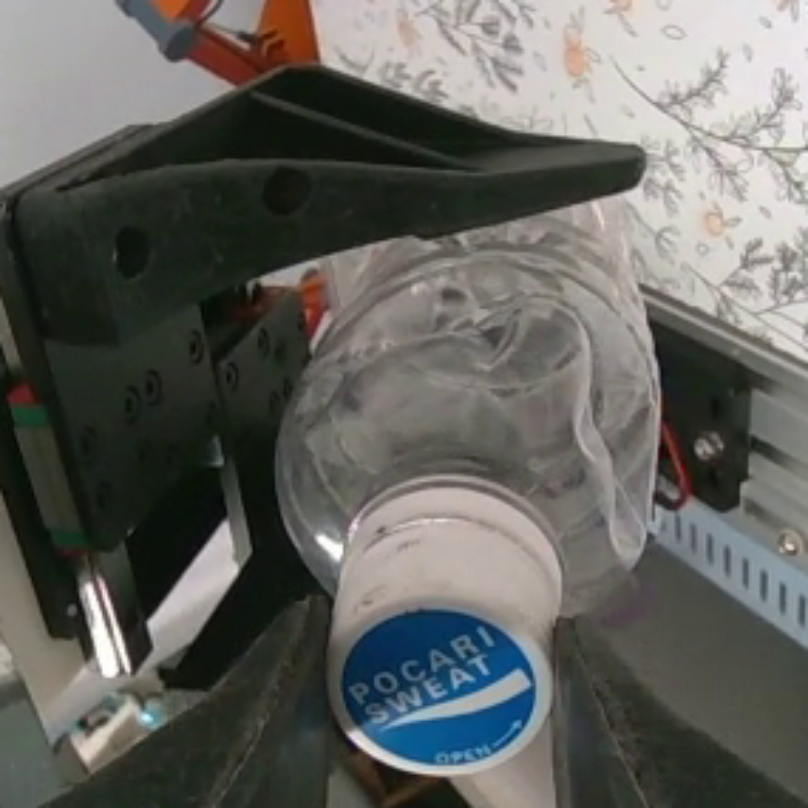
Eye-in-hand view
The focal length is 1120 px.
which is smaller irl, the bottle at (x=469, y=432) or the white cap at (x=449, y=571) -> the white cap
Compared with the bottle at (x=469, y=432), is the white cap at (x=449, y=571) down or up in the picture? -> down
